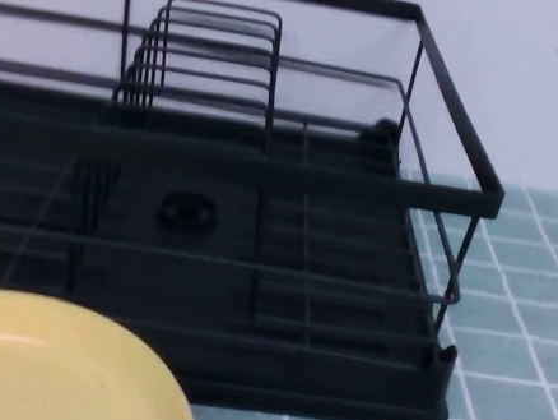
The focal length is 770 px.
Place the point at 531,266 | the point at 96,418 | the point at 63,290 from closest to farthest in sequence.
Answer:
1. the point at 96,418
2. the point at 63,290
3. the point at 531,266

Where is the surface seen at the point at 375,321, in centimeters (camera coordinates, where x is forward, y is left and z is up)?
(43.9, -5.5, -6.4)

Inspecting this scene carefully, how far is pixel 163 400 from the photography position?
1.054 ft

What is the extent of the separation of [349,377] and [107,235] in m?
0.179

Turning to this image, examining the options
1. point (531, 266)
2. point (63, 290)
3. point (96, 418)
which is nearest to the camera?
point (96, 418)

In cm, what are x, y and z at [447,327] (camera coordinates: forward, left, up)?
(46.3, -10.3, -7.1)

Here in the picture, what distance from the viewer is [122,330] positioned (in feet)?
1.137

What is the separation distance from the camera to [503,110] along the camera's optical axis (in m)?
0.644

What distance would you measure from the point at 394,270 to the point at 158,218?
0.156 meters

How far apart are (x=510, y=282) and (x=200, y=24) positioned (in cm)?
31.2

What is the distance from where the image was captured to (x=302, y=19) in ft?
2.035

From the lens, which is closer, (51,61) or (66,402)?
(66,402)

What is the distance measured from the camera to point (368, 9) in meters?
0.604

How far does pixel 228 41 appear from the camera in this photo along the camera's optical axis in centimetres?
63.0

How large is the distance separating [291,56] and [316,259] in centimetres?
21.3

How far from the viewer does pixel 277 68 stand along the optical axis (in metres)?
0.636

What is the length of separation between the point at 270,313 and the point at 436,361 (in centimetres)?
9.8

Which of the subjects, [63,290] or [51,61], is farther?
[51,61]

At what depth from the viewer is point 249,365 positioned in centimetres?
38.5

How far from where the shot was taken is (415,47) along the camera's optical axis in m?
0.628

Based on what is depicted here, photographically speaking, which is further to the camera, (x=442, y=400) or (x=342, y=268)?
(x=342, y=268)

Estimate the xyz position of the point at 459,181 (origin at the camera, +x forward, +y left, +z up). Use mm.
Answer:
(664, -156, 24)

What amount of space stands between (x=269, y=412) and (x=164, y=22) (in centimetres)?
35.5
